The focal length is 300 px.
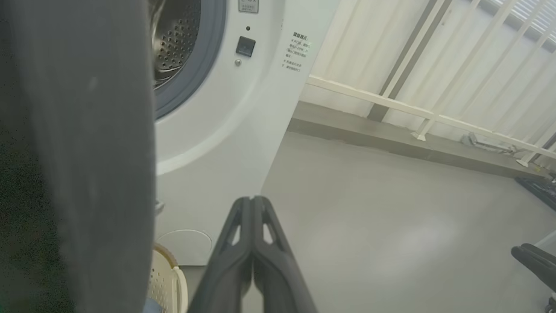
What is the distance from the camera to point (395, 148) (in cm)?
155.3

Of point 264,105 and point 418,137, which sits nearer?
point 264,105

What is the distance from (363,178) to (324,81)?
47.7 cm

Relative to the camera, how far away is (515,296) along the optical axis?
3.028 feet

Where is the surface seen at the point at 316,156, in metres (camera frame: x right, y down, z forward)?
(0.157, 0.004, 1.238)

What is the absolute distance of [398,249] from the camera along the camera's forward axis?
914 mm

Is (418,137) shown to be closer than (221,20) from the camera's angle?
No

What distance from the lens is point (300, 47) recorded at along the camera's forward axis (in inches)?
14.96

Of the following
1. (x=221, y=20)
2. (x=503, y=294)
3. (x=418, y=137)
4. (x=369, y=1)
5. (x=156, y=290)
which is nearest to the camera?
(x=221, y=20)

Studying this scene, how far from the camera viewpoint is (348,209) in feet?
3.265

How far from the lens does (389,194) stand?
1179 mm

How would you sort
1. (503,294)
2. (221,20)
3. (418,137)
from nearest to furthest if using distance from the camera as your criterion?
(221,20), (503,294), (418,137)

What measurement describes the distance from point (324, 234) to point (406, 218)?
0.390 m

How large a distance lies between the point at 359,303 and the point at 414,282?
8.50 inches

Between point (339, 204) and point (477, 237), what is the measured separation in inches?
22.42

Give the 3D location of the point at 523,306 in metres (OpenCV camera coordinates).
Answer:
(0.725, 0.442, 0.898)

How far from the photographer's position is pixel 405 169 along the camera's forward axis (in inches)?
56.75

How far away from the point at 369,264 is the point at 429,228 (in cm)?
38.1

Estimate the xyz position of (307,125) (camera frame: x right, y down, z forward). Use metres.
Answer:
(0.136, -0.136, 1.372)

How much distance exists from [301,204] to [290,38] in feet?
2.073

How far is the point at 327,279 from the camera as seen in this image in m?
0.715

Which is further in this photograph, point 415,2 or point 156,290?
point 415,2

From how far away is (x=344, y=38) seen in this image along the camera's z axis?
1287 millimetres
